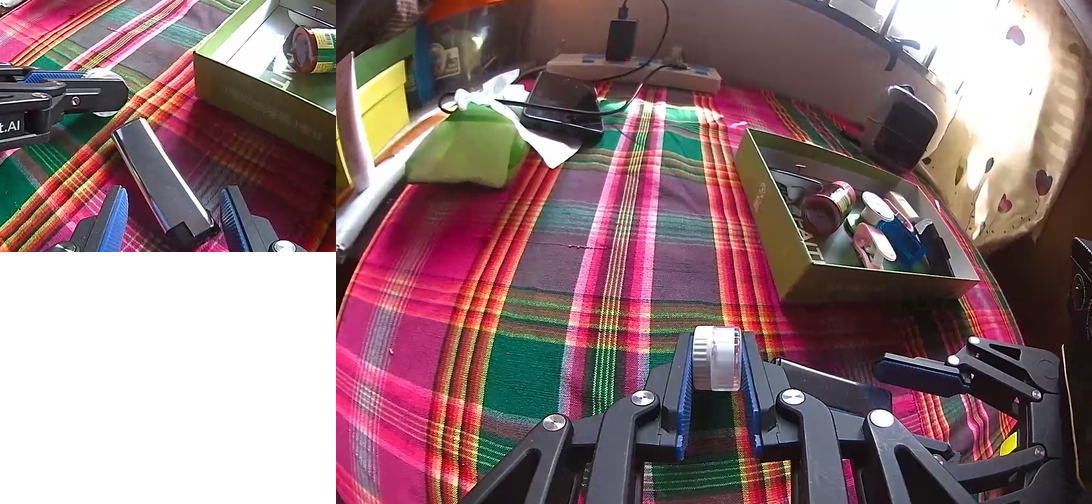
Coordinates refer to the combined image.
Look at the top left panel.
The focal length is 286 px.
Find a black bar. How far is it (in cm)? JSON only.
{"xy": [162, 182], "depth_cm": 13.3}
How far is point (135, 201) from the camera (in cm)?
14.1
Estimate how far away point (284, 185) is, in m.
0.14
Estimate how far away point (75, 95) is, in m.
0.14
